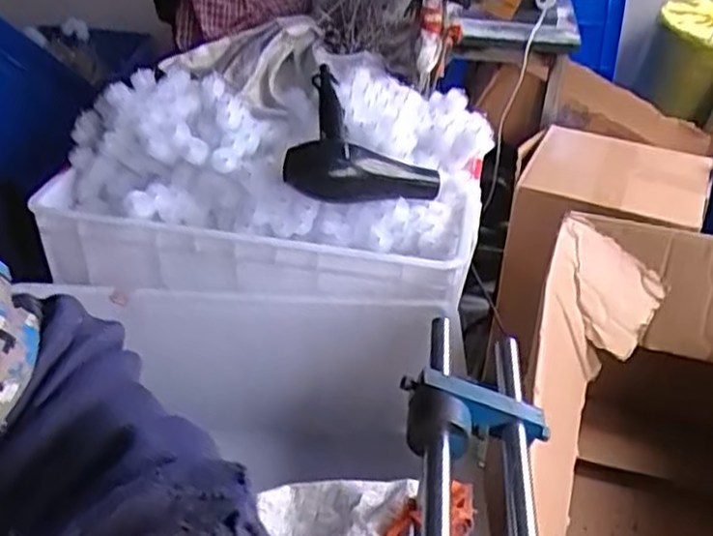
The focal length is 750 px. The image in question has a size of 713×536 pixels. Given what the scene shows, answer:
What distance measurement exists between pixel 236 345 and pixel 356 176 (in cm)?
28.6

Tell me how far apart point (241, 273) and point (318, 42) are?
0.596 meters

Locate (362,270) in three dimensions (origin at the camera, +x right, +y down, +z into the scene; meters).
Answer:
(0.008, 0.003, 0.981)

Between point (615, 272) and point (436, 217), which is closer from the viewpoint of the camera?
point (615, 272)

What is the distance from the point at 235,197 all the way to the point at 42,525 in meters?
0.848

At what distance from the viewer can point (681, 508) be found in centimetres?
91.8

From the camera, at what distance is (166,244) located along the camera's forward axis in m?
1.034

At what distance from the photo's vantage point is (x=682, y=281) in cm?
95.8

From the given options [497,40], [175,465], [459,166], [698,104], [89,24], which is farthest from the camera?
[89,24]

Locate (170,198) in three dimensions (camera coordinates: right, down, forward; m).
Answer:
(-0.270, -0.100, 1.092)

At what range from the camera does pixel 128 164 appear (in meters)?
1.129

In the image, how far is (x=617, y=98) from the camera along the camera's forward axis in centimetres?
165.8

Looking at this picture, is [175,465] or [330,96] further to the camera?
[330,96]

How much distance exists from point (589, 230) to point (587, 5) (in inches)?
40.69

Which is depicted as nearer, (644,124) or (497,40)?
(497,40)

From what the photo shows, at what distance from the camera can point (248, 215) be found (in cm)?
105.1

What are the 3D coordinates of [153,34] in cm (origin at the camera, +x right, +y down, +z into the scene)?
(-68.6, -78.7, 254.0)

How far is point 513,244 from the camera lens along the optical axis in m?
1.459

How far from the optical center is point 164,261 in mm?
1036

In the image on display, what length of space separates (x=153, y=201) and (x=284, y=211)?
0.183 meters

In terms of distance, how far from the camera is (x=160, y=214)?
3.587ft

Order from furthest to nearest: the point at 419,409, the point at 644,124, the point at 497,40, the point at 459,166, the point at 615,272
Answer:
the point at 644,124 → the point at 497,40 → the point at 459,166 → the point at 615,272 → the point at 419,409

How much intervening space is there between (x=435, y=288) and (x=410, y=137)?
1.034 ft
